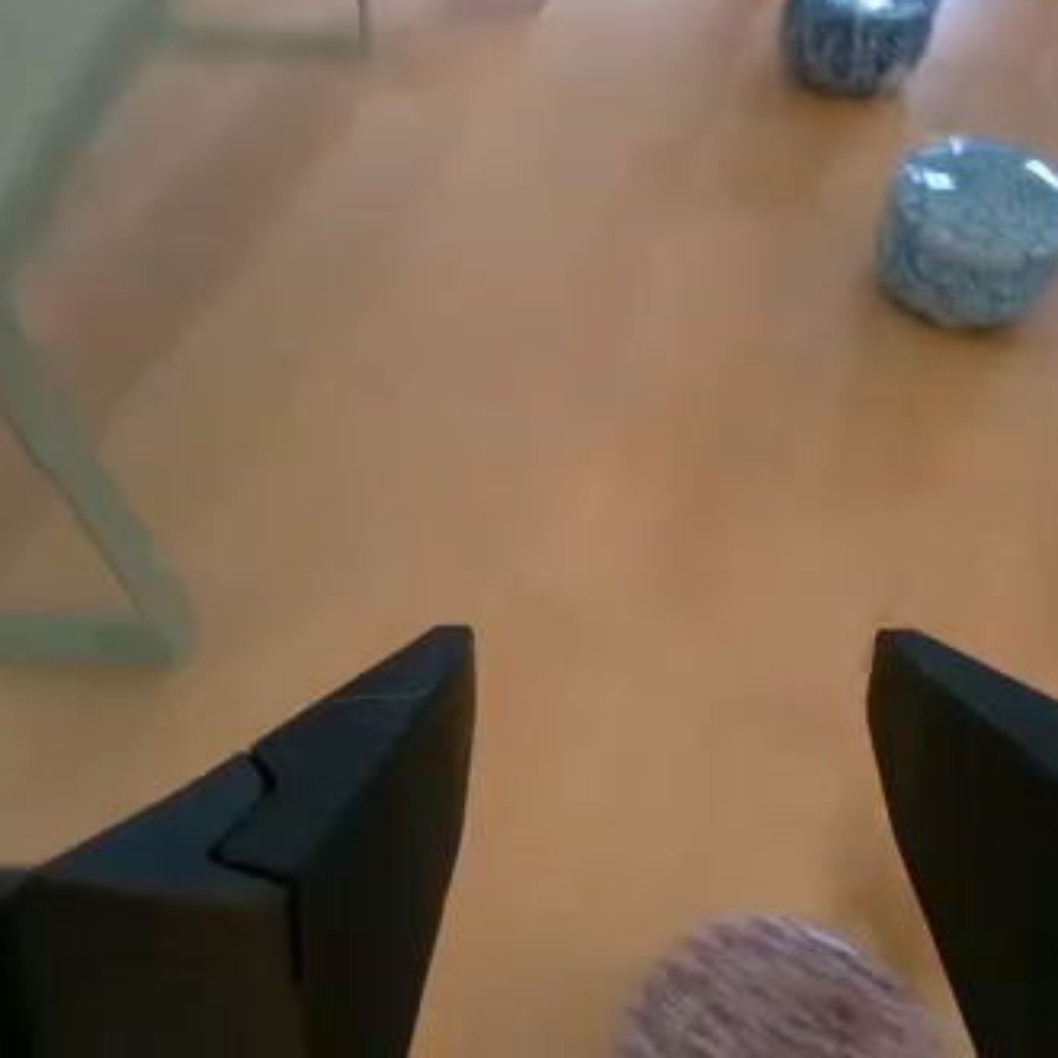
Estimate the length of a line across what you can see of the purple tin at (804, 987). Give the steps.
True span ≈ 5.6 cm
Edge pixels: (639, 987), (905, 987)
Span in the image = 905 − 639 = 266 px
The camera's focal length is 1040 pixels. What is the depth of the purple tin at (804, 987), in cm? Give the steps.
Distance from the camera = focal length × true span ÷ span in the image = 1040 × 5.6 ÷ 266 = 21.9 cm
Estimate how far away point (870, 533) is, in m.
0.307
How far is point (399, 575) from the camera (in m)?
0.296
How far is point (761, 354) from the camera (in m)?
0.350
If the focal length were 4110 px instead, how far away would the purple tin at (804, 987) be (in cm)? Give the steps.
Distance from the camera = focal length × true span ÷ span in the image = 4110 × 5.6 ÷ 266 = 86.5 cm
